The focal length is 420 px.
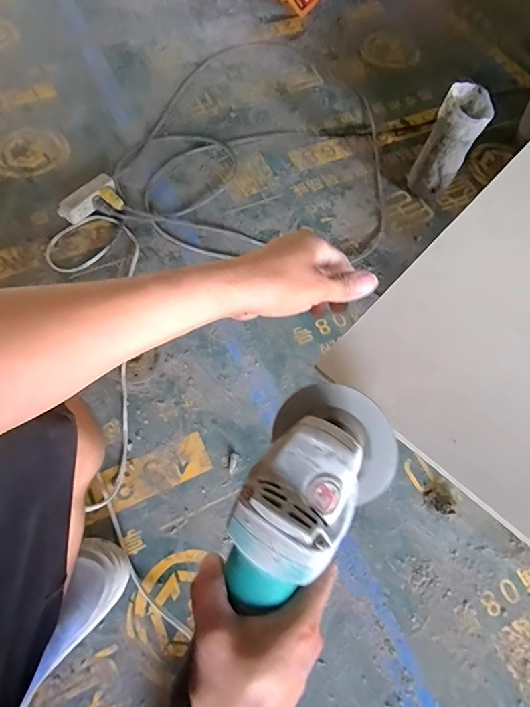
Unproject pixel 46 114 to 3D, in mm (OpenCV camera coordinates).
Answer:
(-521, -569, 1008)

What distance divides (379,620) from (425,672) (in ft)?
0.266

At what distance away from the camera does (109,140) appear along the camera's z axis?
99.4cm

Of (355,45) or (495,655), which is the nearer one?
(495,655)

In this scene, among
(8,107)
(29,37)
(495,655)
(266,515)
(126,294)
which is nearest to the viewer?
(266,515)

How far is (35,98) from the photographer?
103.3cm

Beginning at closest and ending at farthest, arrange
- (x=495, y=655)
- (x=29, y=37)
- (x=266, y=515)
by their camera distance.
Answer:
(x=266, y=515) → (x=495, y=655) → (x=29, y=37)

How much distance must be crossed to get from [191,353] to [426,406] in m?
0.481

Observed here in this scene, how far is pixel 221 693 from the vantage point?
25.6 centimetres

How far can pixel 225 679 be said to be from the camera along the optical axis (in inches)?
10.15

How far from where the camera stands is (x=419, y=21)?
1.209 m

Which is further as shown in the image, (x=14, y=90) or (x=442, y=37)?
(x=442, y=37)

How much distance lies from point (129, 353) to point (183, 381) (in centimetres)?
42.6

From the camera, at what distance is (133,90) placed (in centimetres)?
107.3

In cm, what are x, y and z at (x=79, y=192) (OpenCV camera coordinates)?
(-37.2, -32.2, 84.6)

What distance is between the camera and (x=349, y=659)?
1.879 ft

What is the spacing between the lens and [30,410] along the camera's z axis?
27.3 centimetres

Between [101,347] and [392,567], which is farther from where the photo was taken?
[392,567]

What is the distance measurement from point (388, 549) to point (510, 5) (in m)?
1.612

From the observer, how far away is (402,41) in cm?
117.2

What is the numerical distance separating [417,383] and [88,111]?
1069mm

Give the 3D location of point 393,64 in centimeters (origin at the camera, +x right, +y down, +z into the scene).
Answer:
(34.4, -77.4, 113.4)

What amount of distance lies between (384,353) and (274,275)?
4.79 inches
